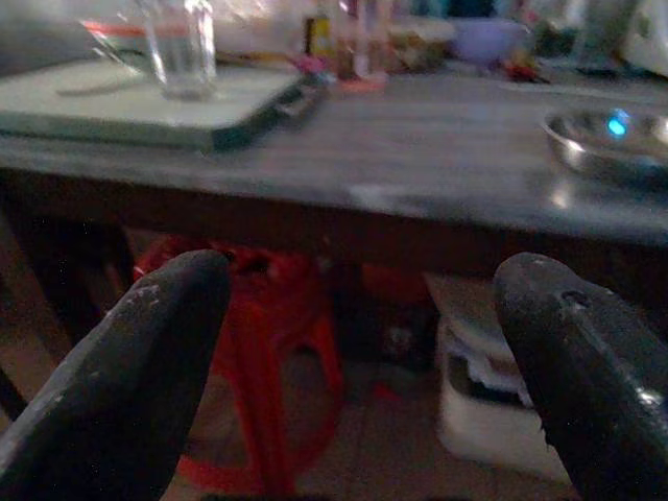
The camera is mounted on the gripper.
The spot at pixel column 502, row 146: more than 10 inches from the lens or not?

yes

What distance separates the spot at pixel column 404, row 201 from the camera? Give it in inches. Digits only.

11.9

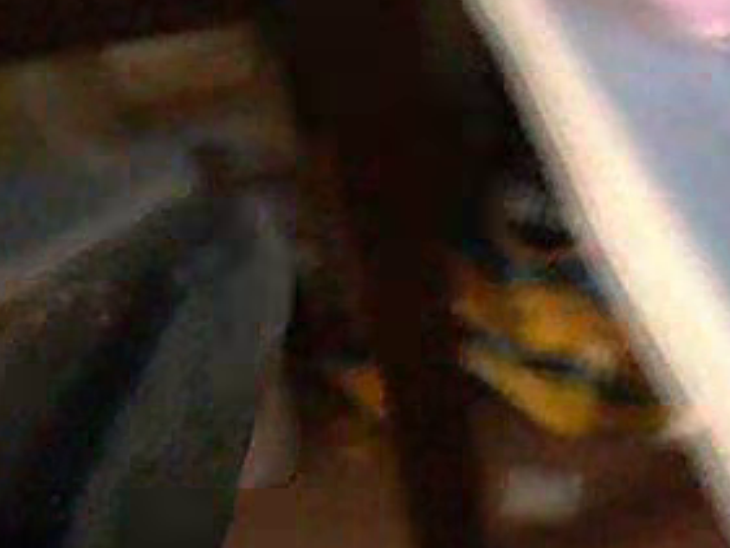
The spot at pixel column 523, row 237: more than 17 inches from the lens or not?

yes

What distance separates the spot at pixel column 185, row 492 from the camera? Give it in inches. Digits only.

3.2

